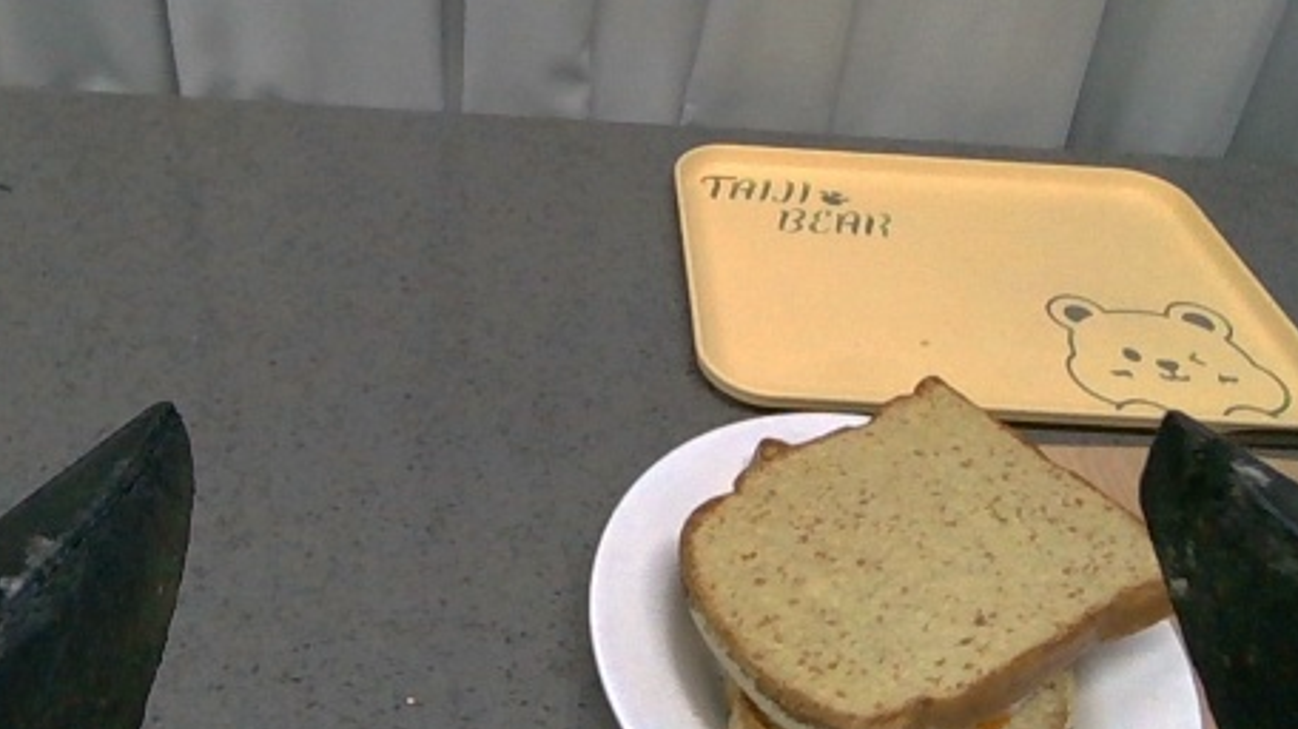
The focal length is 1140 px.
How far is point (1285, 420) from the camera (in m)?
0.525
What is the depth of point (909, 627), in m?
0.343
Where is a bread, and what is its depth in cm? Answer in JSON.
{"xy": [900, 570], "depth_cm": 36.0}
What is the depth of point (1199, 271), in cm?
63.2
